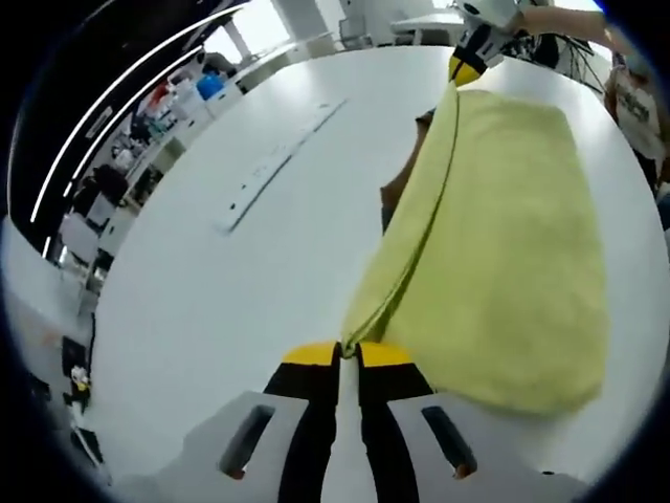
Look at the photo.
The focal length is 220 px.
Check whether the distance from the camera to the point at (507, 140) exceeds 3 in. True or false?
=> True
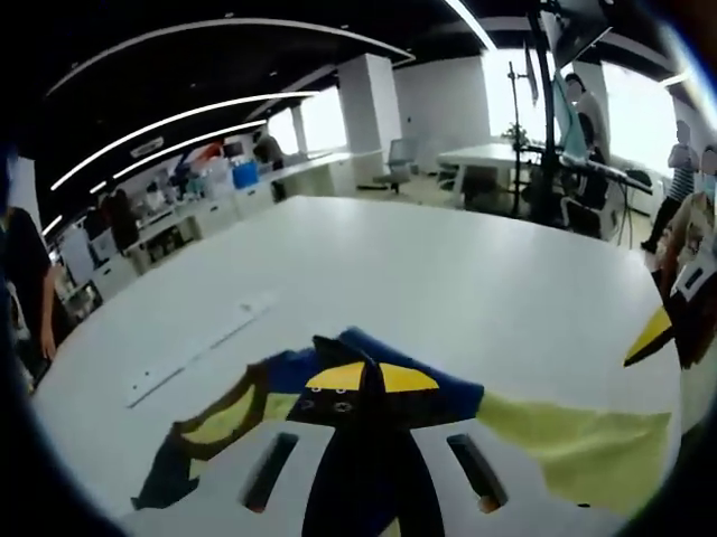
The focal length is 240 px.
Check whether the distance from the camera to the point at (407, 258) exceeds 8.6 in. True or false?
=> True
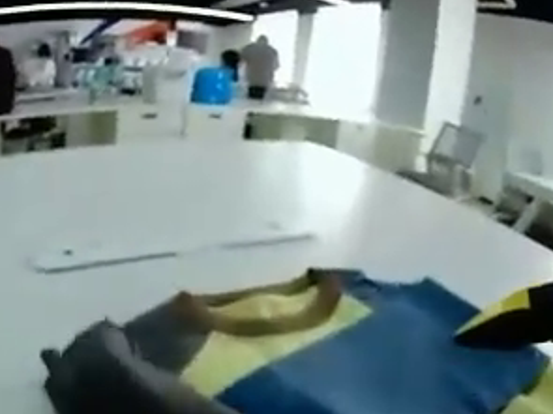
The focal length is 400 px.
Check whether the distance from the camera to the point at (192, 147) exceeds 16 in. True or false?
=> True
